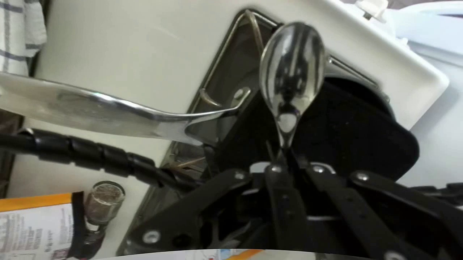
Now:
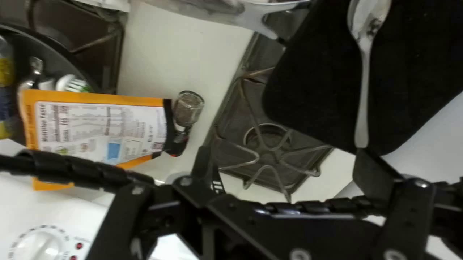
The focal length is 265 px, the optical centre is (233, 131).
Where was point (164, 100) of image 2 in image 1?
[73, 195]
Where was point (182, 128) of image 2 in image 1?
[95, 227]
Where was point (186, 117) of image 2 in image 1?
[102, 213]
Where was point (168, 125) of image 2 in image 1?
[75, 227]
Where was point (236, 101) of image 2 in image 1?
[164, 189]
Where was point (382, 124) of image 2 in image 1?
hidden
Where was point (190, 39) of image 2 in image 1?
hidden
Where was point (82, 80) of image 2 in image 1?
out of view
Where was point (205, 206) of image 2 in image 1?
on the gripper
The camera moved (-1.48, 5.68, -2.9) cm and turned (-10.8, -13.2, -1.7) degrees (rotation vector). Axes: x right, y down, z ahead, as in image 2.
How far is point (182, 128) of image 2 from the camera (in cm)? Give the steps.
Match in image 1: (95, 227)
Lens distortion: small
Without the rotation = (95, 227) rotated by (10.8, 13.2, 1.7) degrees = (168, 165)
Parallax in y = 165 - 128 = 37 px
Pixels from centre = 165 - 131 = 34 px
Depth = (focal length · move down - pixels from centre · move ahead) / parallax = (265 · 5.68 - 34 · (-2.9)) / 37 = (1505.2 - (-98.6)) / 37 = 1603.8 / 37 = 43.3 cm
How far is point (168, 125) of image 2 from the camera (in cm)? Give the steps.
Match in image 1: (75, 227)
Lens distortion: small
Without the rotation = (75, 227) rotated by (10.8, 13.2, 1.7) degrees = (152, 164)
Parallax in y = 164 - 125 = 39 px
Pixels from centre = 164 - 131 = 33 px
Depth = (focal length · move down - pixels from centre · move ahead) / parallax = (265 · 5.68 - 33 · (-2.9)) / 39 = (1505.2 - (-95.7)) / 39 = 1600.9 / 39 = 41.0 cm
